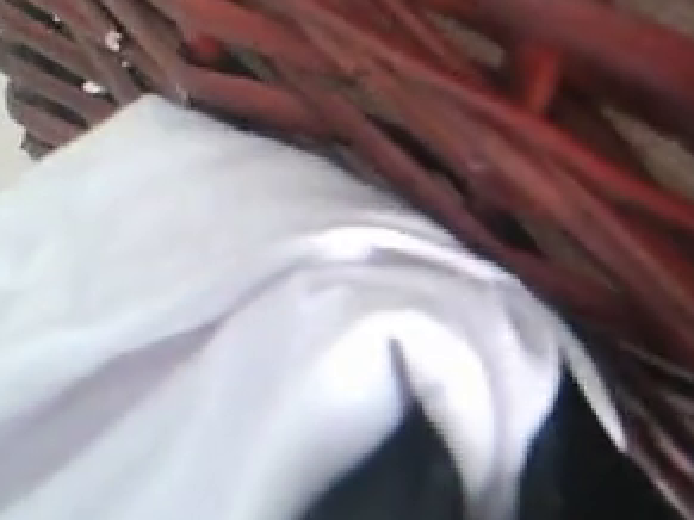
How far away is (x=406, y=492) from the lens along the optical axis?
0.292ft

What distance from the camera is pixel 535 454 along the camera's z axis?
0.09 metres

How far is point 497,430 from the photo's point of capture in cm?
9.9

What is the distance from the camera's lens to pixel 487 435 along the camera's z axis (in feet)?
0.32

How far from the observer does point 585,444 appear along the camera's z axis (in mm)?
95

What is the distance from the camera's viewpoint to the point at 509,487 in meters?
0.09
